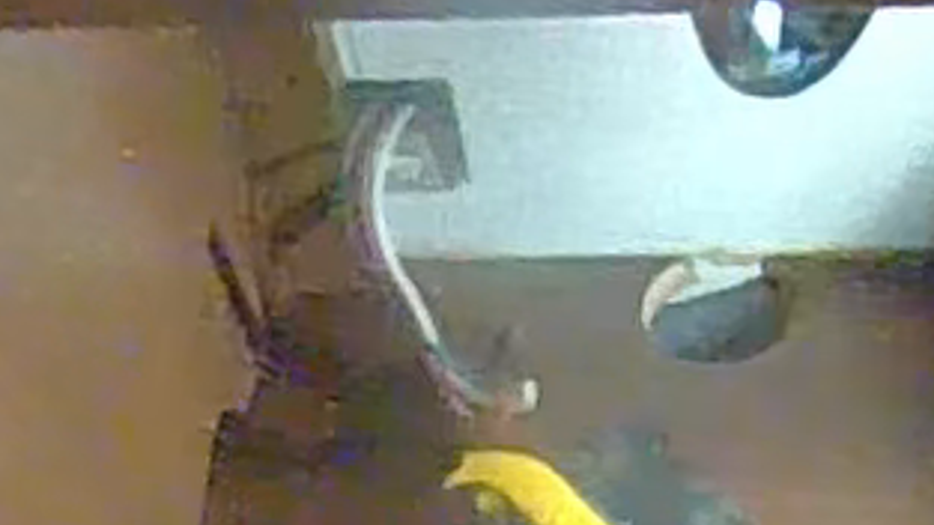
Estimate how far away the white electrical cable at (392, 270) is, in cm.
87.1
